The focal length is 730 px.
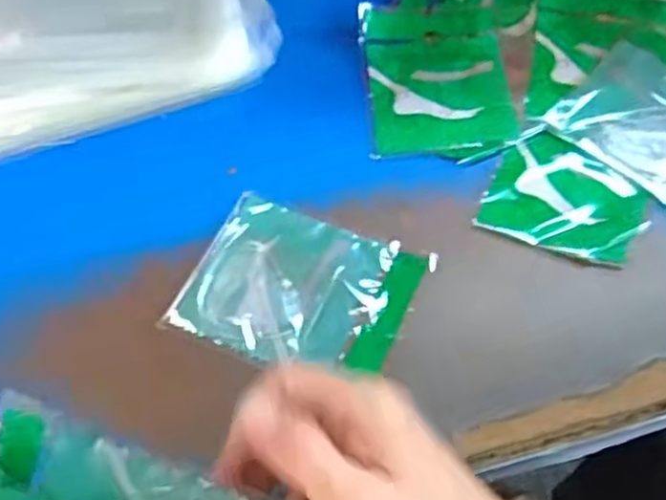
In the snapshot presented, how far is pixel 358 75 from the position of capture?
542mm

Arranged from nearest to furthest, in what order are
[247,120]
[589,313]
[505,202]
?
1. [589,313]
2. [505,202]
3. [247,120]

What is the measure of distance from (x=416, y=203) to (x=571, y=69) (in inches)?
6.50

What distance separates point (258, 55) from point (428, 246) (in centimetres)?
20.3

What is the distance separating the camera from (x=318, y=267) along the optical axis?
46.8cm

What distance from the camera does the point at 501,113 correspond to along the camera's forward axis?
51.1cm

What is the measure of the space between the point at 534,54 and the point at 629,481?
38.1cm

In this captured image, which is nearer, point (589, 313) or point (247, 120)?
point (589, 313)

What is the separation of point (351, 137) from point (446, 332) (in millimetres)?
164

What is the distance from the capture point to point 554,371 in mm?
420

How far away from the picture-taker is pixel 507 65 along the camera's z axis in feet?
1.755

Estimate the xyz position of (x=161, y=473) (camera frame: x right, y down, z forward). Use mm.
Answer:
(-76, 100, 337)

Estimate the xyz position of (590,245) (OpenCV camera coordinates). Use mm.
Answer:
(164, -3, 453)

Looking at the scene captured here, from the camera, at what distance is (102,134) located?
0.531 meters

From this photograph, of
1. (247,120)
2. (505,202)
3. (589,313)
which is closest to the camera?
(589,313)

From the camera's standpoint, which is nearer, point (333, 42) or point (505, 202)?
point (505, 202)

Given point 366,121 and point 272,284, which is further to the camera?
point 366,121

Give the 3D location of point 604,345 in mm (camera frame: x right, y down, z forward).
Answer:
(161, 57, 422)

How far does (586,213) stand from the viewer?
0.469 meters

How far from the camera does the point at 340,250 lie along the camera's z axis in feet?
1.549

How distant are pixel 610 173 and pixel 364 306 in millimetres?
194

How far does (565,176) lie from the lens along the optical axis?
1.599 feet

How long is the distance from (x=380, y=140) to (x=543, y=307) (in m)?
0.167
